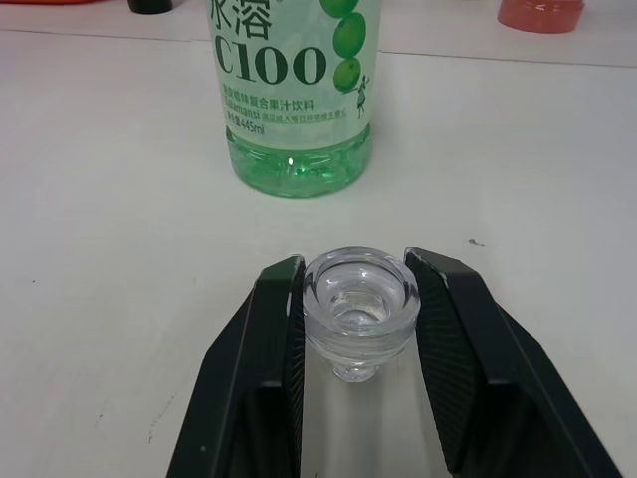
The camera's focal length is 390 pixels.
If I'm looking through this camera, how far away is the surface at (400, 435)?
9.4cm.
Please determine how far apart the surface at (27, 407) and the surface at (242, 185) are.
10.3cm.
How far is the surface at (333, 328) from me, looking through this camera?
8.3cm.
What's the camera's distance to the surface at (242, 185)?
16.6cm.
how far away is the surface at (281, 84) from the camera in this shot
13.0cm.
How far into the scene is the surface at (472, 212), counting from the camera?
15.5cm.
What is the true 3D distance from the surface at (472, 212) to the surface at (281, 84)?
8.8cm.
Say the depth of the surface at (27, 407).
9.8cm.
